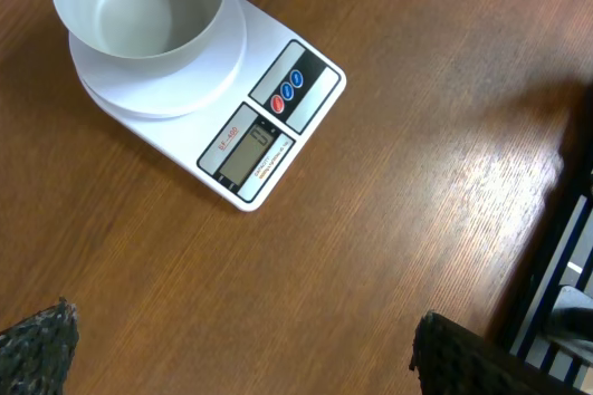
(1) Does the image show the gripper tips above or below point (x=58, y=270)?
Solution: below
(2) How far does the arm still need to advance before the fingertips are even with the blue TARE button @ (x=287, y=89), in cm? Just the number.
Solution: 24.9
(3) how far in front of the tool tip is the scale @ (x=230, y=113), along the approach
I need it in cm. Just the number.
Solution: 23.0
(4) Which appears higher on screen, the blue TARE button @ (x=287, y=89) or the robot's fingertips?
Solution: the blue TARE button @ (x=287, y=89)
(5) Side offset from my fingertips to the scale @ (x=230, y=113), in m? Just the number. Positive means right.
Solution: -0.017
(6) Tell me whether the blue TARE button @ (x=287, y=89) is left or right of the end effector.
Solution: right
